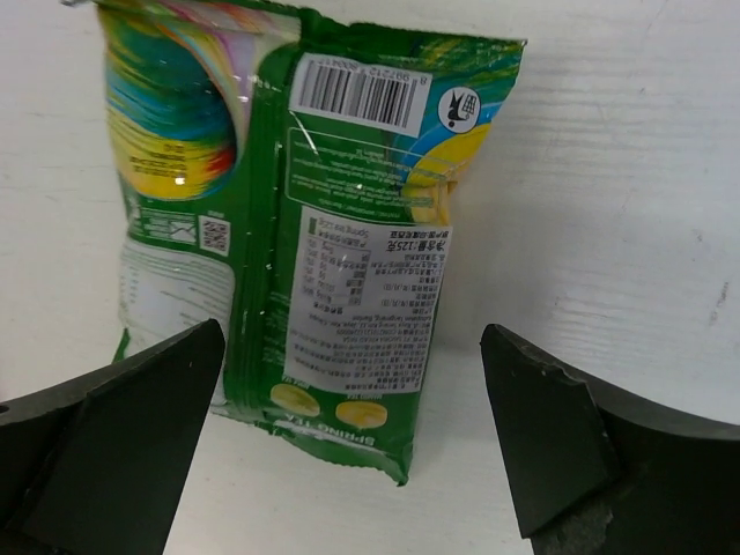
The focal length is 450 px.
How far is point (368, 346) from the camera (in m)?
0.147
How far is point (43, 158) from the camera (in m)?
0.184
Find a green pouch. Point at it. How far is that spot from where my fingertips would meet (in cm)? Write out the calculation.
Where the fingertips would meet: at (351, 334), depth ≈ 14.9 cm
Green pouch: at (294, 147), depth ≈ 12.9 cm
Forward = object depth - fingertip depth = 12.9 - 14.9 = -2.0 cm
Right of the fingertips ≈ -1.5 cm
Down from the fingertips ≈ -5.6 cm
Distance = sqrt(forward^2 + right^2 + down^2) = sqrt((-2.0)^2 + (-1.5)^2 + (-5.6)^2) = 6.1 cm
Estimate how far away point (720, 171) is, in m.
0.134
